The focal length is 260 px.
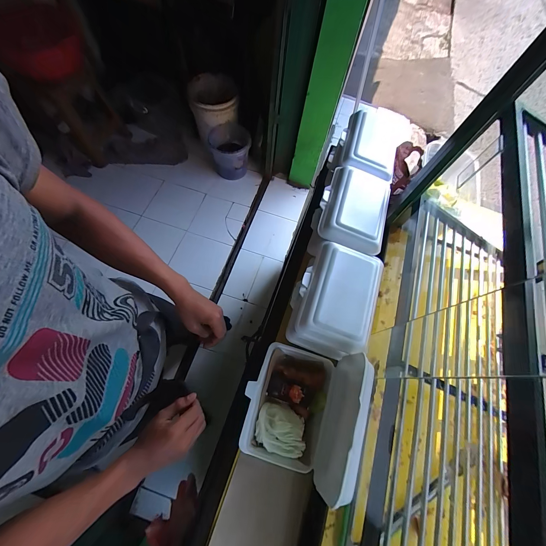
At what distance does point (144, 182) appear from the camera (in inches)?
63.02

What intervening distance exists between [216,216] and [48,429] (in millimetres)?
1439

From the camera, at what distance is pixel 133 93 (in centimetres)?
151.0

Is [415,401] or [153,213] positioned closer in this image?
[415,401]

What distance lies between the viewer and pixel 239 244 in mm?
1537

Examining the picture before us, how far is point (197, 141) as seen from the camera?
5.044 ft

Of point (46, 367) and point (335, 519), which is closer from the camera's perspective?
point (46, 367)

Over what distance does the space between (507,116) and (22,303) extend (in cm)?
56.9

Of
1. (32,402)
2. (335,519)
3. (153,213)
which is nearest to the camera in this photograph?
(32,402)

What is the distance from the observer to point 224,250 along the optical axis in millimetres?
1536

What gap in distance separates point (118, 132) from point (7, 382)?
191.4 cm

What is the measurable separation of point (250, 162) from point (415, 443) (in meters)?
1.628

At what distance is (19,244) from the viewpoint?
0.188m

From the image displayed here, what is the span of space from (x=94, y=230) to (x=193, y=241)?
1.167 meters

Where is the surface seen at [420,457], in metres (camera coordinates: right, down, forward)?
(0.256, 0.320, 0.450)

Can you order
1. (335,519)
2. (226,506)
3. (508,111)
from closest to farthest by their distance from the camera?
(508,111), (335,519), (226,506)

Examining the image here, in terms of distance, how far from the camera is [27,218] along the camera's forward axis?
20.0 centimetres

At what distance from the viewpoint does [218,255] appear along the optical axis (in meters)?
1.559

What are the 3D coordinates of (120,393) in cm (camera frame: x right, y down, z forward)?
(-20.2, 15.9, 34.3)

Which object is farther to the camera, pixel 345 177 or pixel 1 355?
pixel 345 177

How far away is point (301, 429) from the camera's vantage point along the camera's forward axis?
0.440 m

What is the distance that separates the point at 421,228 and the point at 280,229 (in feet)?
3.630

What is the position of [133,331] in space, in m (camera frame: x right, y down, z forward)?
(-0.199, 0.084, 0.372)
